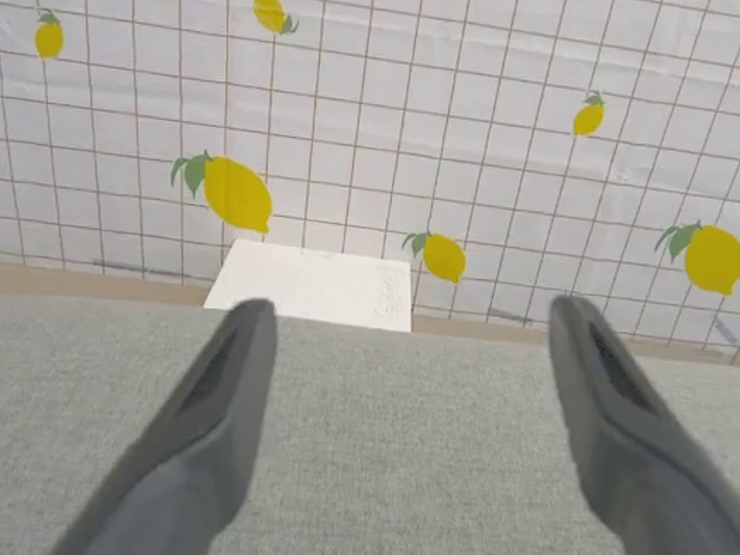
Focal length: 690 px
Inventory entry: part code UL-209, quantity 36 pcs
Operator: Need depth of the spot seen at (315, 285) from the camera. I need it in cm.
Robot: About 80.6 centimetres
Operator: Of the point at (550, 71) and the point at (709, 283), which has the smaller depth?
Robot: The point at (550, 71)
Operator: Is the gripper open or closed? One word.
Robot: Open
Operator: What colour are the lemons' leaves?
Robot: Green
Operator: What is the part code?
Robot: UL-209
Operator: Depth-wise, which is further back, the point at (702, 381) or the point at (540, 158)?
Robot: The point at (540, 158)
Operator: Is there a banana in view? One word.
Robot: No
